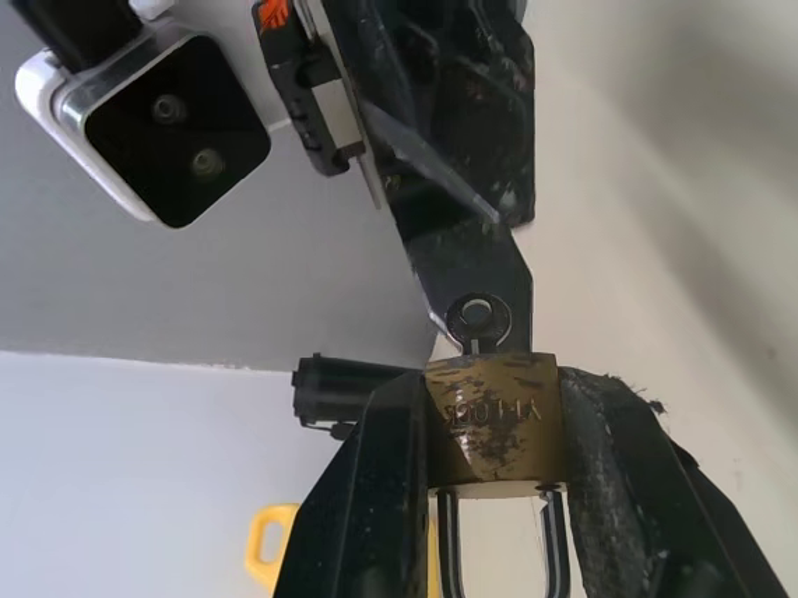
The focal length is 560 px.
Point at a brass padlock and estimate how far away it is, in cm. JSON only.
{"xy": [498, 447], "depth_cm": 8.8}
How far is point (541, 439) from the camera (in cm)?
8.9
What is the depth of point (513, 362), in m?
0.093
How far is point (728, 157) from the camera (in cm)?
21.3
